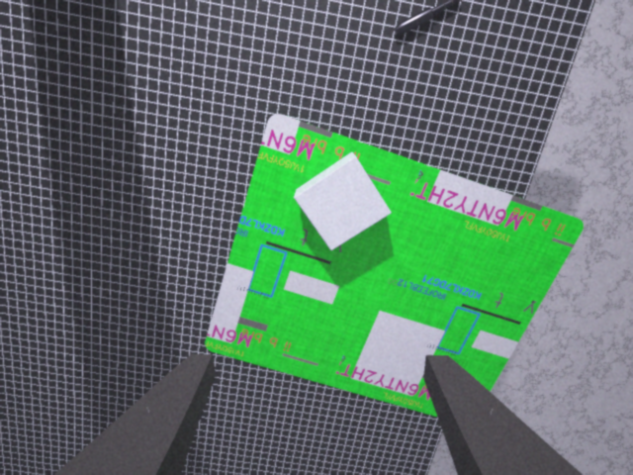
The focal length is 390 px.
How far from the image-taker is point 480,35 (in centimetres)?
38.3

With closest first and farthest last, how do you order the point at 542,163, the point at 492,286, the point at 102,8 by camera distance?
the point at 102,8, the point at 492,286, the point at 542,163

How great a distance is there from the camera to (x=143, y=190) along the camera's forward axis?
0.435 m

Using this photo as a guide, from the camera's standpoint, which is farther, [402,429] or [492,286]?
[402,429]

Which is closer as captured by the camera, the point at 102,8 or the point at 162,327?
the point at 102,8

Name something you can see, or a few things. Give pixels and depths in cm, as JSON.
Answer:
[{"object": "box", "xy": [341, 201], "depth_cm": 38.9}, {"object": "plug", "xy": [422, 17], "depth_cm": 36.9}]

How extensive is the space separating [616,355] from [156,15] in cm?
187.7

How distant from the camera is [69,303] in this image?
480 millimetres

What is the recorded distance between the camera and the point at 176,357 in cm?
50.2

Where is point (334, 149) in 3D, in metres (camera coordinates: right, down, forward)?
(0.020, -0.094, 0.417)

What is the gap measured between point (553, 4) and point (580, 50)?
3.458 feet

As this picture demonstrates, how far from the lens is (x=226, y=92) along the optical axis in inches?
15.84

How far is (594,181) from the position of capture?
1.308m

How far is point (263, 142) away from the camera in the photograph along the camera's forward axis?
0.415 meters

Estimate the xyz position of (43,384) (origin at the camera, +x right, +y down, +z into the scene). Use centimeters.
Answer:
(-36.5, 19.6, 51.7)

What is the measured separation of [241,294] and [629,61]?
141.7cm

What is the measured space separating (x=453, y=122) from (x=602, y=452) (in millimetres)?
1961

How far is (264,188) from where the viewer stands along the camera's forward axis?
1.412ft
